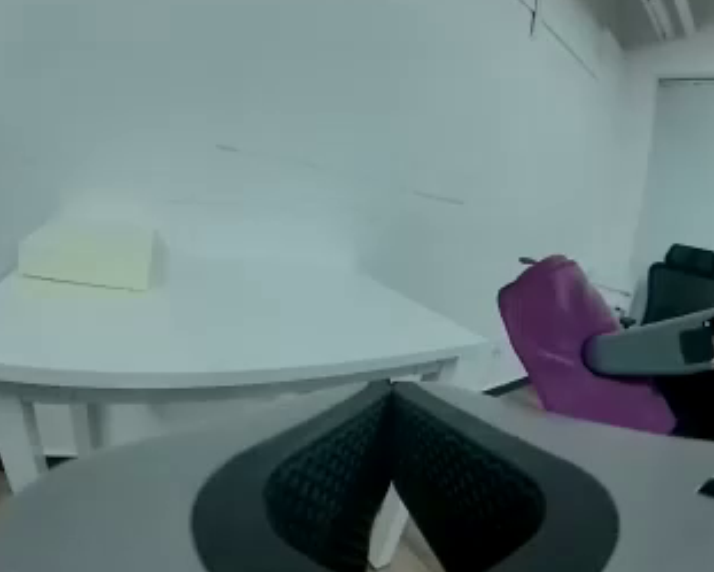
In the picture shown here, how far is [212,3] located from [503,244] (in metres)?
1.683

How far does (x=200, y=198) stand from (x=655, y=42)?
3695mm

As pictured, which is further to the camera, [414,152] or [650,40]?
[650,40]

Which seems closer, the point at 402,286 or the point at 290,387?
the point at 290,387

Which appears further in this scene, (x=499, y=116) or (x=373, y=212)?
(x=499, y=116)

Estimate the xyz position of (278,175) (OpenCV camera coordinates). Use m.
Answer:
(-0.251, -0.341, 1.046)

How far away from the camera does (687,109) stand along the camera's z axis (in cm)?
185.1

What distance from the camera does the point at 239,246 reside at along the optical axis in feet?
3.470

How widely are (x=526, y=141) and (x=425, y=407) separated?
1.965 metres

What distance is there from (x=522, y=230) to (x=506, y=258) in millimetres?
201

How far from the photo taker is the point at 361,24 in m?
1.005

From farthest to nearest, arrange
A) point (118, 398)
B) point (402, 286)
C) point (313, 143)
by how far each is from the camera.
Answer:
point (402, 286) > point (313, 143) > point (118, 398)

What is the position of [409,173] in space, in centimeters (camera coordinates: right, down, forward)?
(20.6, -44.1, 129.8)

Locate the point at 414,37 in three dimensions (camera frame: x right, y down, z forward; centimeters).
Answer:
(21.0, -96.2, 111.9)

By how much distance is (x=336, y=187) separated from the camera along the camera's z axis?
1.160m

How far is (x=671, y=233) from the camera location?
2.110 m

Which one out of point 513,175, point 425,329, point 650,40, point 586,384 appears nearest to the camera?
point 586,384

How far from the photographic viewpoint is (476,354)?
0.774m

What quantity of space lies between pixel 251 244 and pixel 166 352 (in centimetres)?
64.1

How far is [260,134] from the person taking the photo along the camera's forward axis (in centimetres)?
97.4

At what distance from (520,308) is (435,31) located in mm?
1431

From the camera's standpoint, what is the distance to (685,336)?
0.143 metres

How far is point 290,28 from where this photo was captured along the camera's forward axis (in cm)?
90.0
